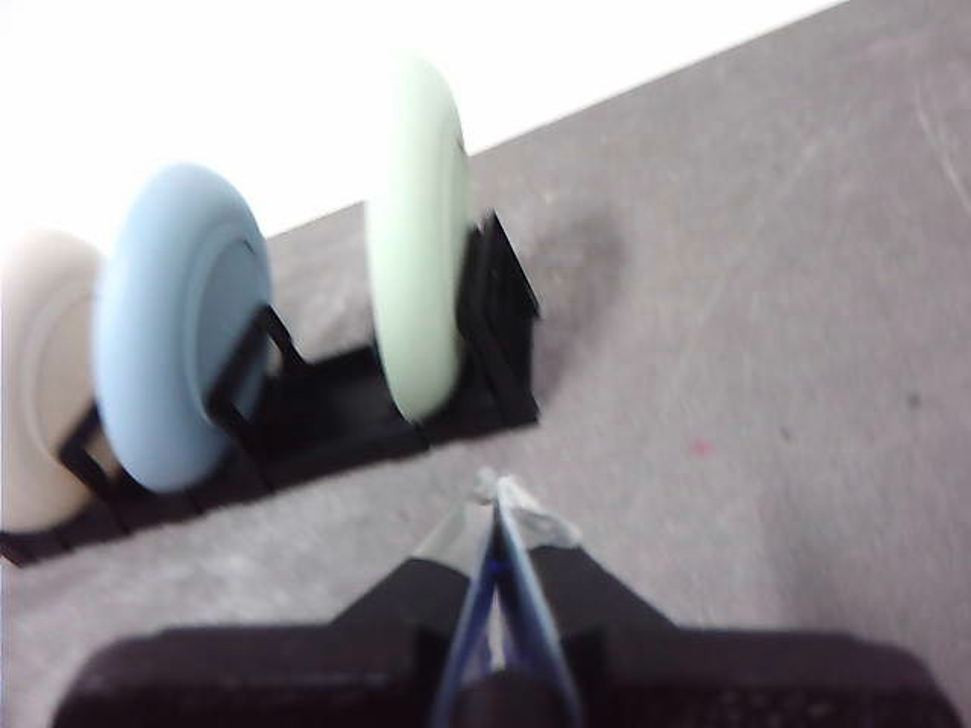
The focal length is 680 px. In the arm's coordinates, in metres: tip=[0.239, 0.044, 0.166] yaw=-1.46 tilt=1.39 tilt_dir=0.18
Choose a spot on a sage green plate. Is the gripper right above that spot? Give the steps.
Sage green plate: at (416, 229)
Going straight down, the gripper lands: below the picture
Offset right in the picture ~ -0.040 m
Offset up in the picture ~ 0.188 m
Picture right, in the arm's axes = (cos(yaw), sin(yaw)) = (cos(-1.46), sin(-1.46)) = (0.111, -0.994)
Picture up, in the arm's axes = (-sin(yaw), cos(yaw)) = (0.994, 0.111)
Move = offset right * picture right + offset up * picture up = -0.040 * (0.111, -0.994) + 0.188 * (0.994, 0.111) = (0.182, 0.061) m
Target = tip + move = (0.239, 0.044) + (0.182, 0.061) = (0.421, 0.105) m
Length of the move = sqrt(0.182**2 + 0.061**2) = 0.192 m
Lined up (within 0.02 m)? 0.192 >= 0.02, so no
